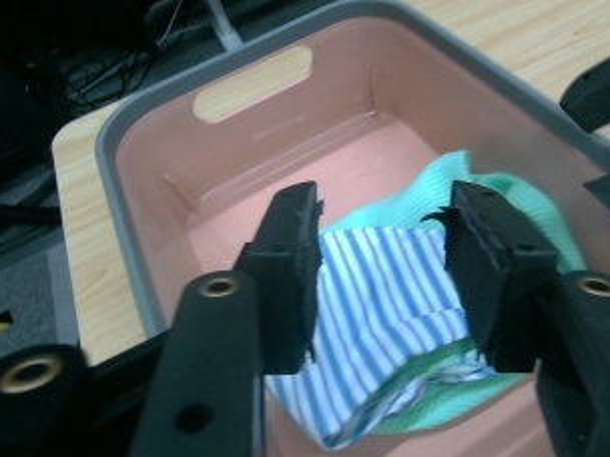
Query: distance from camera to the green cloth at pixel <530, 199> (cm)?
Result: In camera coordinates, the green cloth at pixel <530, 199> has a depth of 20.4 centimeters.
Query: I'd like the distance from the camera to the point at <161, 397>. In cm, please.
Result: Relative to the camera, the point at <161, 397> sits at a depth of 5.5 centimeters.
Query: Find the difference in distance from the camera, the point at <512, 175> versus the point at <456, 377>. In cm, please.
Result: From the viewpoint, the point at <512, 175> is farther than the point at <456, 377> by approximately 3.2 centimeters.
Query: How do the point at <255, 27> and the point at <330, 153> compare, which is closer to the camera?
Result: Checking the point at <255, 27> against the point at <330, 153>, the one with less depth is the point at <330, 153>.
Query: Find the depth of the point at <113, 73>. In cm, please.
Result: The range from the camera to the point at <113, 73> is 170.0 centimeters.
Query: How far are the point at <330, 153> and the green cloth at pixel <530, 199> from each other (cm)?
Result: The vector from the point at <330, 153> to the green cloth at pixel <530, 199> has a length of 14.8 centimeters.
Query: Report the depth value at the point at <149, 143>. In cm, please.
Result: Along the camera's viewing axis, the point at <149, 143> is 26.7 centimeters out.
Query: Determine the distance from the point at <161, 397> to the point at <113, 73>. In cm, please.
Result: Straight-line distance, the point at <161, 397> to the point at <113, 73>: 188.6 centimeters.
